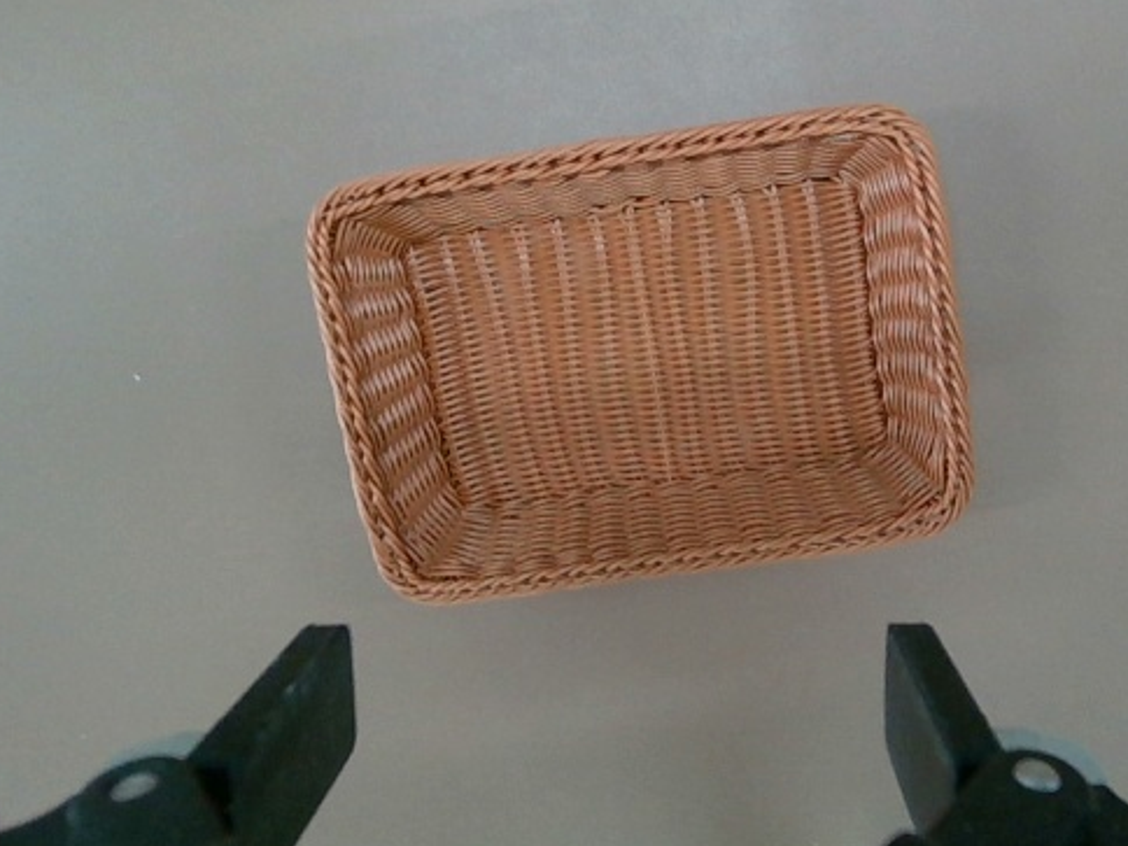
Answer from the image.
From one end to the other, the brown basket located at [663, 353] is roughly 342 mm.
Edge to edge, the brown basket located at [663, 353] spans 240 mm.
